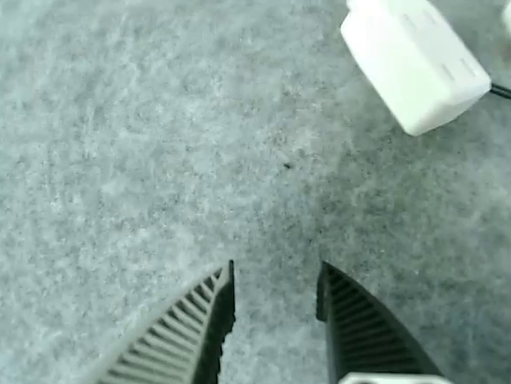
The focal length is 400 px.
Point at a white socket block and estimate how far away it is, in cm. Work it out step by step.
Position in the image: (413, 66)
Edges: (369, 82), (449, 25)
Apparent size = sqrt((449 - 369)^2 + (82 - 25)^2) = 98 px
True size: about 3.3 cm
Distance = focal length * true size / apparent size = 400 * 3.3 / 98 = 13.5 cm
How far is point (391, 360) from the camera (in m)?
0.083
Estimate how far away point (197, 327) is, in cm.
9.5
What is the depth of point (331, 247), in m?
0.148
